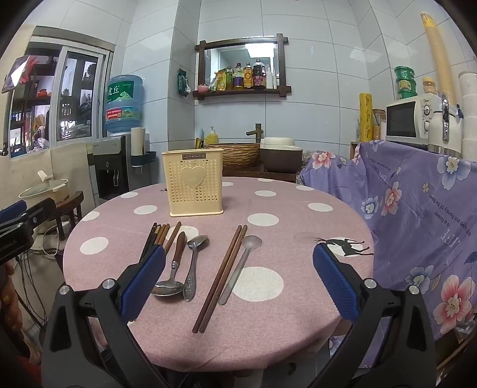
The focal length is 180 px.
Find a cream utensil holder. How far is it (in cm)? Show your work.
Pixel: (193, 171)
Opposite edges: (166, 183), (221, 180)
Size in pixels = √((221 − 166)² + (183 − 180)²) = 55 px
Actual size ≈ 13.1 cm
Distance = focal length × actual size / size in pixels = 180 × 13.1 / 55 = 42.9 cm
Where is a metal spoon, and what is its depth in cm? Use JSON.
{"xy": [169, 287], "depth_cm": 19.2}
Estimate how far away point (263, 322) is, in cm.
15.8
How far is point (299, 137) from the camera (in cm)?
131.5
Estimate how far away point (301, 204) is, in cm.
50.5
